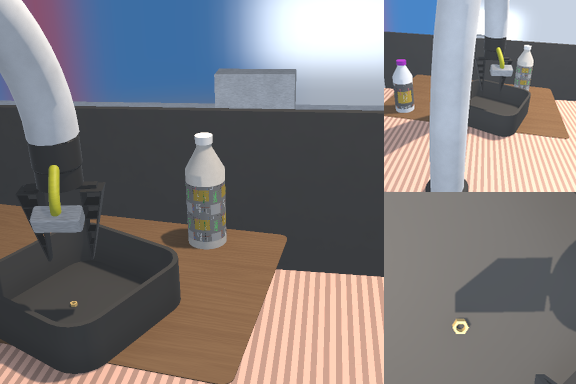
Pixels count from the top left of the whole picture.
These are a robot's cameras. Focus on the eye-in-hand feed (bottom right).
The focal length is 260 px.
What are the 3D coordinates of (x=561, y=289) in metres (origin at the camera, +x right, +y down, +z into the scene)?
(0.053, 0.002, 0.189)

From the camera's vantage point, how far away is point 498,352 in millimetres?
194

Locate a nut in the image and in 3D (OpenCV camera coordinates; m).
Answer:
(460, 330), at (-0.014, 0.030, 0.182)

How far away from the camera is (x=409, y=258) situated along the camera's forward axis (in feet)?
0.54

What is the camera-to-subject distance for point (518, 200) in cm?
16.9

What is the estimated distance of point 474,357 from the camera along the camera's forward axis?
0.630ft

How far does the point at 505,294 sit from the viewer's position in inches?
7.21

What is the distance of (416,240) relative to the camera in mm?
164

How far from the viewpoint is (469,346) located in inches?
7.44

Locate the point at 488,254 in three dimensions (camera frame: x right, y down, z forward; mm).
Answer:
(4, -21, 174)

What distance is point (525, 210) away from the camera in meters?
0.17

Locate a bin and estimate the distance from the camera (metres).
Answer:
(390,283), 0.167 metres
